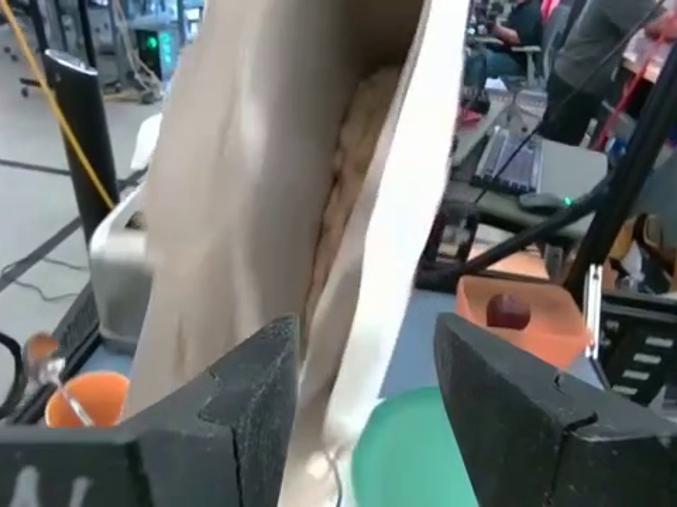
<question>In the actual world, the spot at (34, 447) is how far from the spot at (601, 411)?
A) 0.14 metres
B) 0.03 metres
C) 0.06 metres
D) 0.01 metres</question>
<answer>C</answer>
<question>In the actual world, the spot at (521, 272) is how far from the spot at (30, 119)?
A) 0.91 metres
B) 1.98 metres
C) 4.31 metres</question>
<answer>C</answer>
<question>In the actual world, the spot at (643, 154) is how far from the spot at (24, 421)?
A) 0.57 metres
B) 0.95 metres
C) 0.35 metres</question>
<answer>B</answer>
